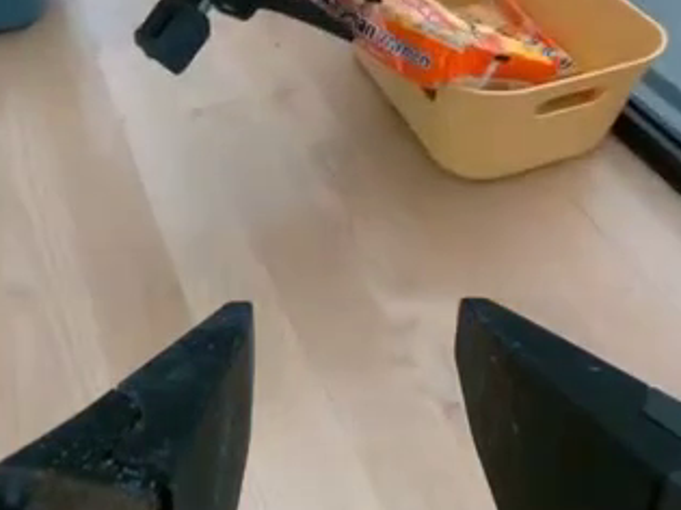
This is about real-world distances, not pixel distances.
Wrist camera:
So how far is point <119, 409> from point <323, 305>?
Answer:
Close to 12 inches.
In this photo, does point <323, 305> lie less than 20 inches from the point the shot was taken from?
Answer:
Yes
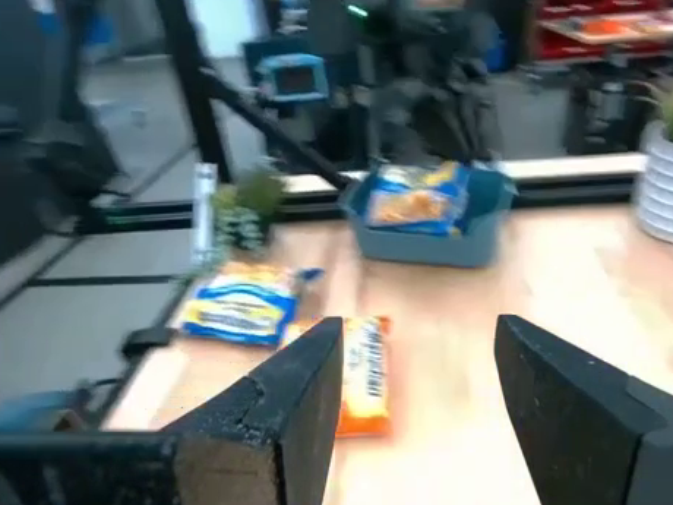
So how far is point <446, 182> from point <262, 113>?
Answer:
Close to 11 inches.
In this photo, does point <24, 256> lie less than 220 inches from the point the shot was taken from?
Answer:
Yes
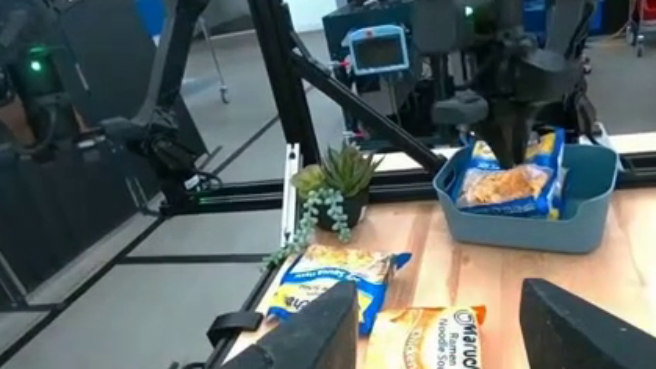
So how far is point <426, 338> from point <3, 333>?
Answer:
Close to 90 inches.
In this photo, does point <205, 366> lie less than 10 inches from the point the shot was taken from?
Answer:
No
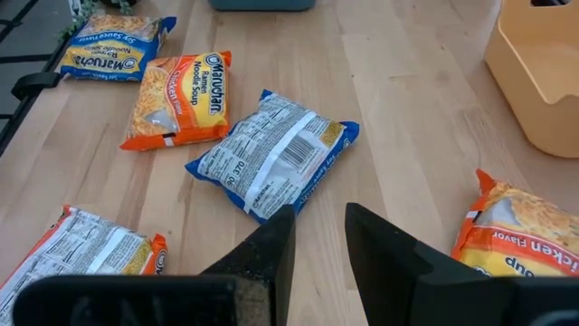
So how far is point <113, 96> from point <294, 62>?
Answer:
Close to 9 inches.
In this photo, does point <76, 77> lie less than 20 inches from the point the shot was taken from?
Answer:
Yes
